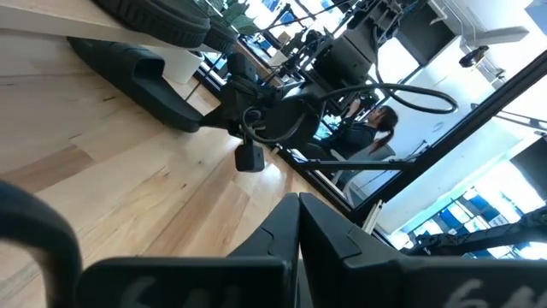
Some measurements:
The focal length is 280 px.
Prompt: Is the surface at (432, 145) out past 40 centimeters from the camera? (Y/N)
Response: Y

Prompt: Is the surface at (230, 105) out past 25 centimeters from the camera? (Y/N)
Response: Y

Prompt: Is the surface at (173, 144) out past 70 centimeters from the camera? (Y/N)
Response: N

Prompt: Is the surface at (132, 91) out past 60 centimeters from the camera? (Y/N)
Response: N

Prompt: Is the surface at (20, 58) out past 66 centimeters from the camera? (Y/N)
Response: N

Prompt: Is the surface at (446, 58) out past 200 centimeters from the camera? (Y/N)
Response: Y

